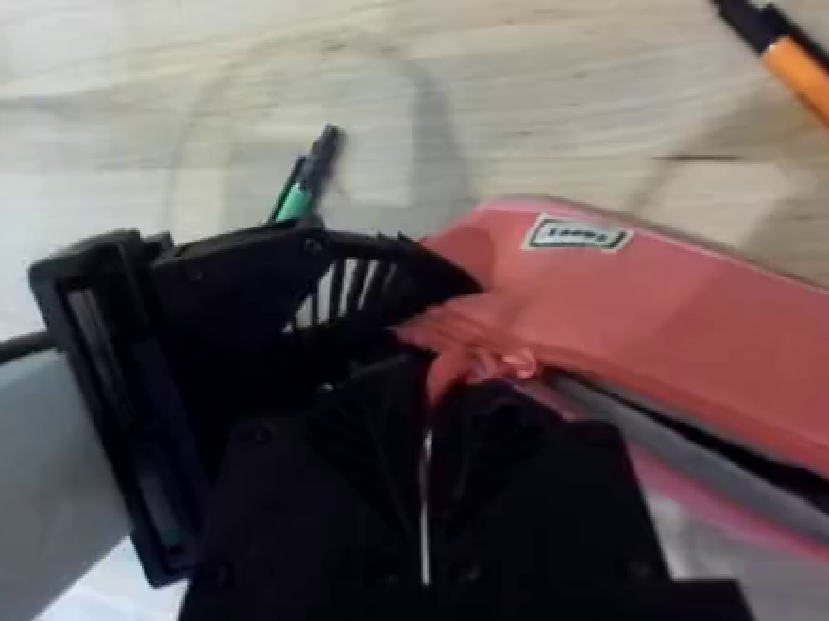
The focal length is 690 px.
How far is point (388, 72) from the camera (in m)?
0.319
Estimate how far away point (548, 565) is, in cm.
11.3
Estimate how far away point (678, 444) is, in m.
0.201
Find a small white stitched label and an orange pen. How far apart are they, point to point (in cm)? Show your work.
Small white stitched label: at (556, 233), depth ≈ 25.4 cm
Orange pen: at (799, 63), depth ≈ 24.0 cm
Offset across the image ≈ 10.0 cm
Depth offset = 25.4 - 24.0 = 1.4 cm
Distance = √(offset across the image² + depth offset²) = √(10.0² + 1.4²) = 10.1 cm
